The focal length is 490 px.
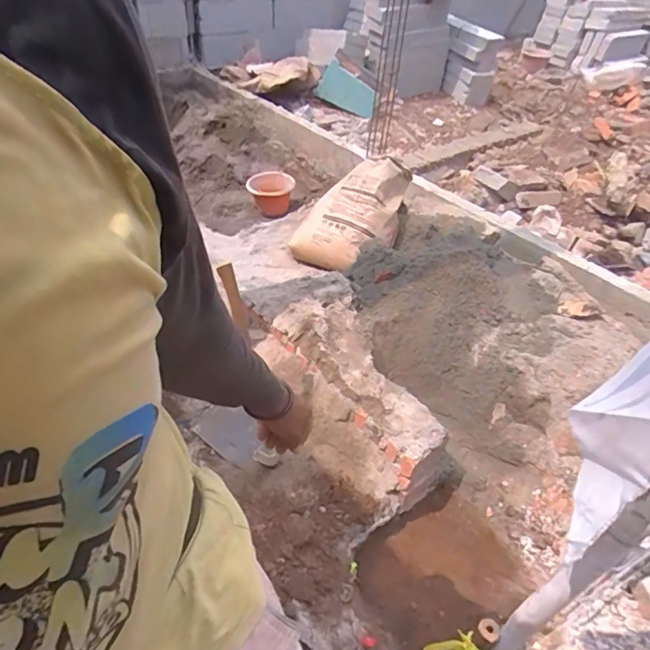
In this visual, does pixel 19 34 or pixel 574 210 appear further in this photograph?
pixel 574 210

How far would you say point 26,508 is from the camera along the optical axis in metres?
0.17

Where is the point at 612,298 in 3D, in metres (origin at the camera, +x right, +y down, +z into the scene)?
(0.995, -0.090, 1.676)

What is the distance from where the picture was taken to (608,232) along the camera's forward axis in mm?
2253

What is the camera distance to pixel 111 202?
7.45 inches

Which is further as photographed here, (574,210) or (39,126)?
(574,210)

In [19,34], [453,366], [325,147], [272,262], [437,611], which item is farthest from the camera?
[325,147]

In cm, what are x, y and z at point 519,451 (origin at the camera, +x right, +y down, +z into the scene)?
(61.5, 40.2, 153.5)

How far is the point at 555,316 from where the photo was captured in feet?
5.41

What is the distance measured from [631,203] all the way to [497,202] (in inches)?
23.39

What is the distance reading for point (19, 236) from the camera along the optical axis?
15.6 cm

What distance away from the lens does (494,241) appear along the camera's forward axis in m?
1.90

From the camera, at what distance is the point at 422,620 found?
4.344 feet

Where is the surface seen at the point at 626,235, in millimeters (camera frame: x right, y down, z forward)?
(1380, -410, 2222)

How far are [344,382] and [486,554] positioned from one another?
2.155 feet

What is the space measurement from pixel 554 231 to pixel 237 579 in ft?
7.36

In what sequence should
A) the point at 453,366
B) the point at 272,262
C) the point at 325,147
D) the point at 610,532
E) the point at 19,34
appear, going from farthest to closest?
the point at 325,147
the point at 272,262
the point at 453,366
the point at 610,532
the point at 19,34

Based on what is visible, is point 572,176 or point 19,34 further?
point 572,176

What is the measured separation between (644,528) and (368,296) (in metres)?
1.41

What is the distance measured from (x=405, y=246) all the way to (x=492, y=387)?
677 mm

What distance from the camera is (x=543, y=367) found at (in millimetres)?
1507

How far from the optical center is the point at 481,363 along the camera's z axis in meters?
1.64

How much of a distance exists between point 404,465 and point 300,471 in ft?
1.06
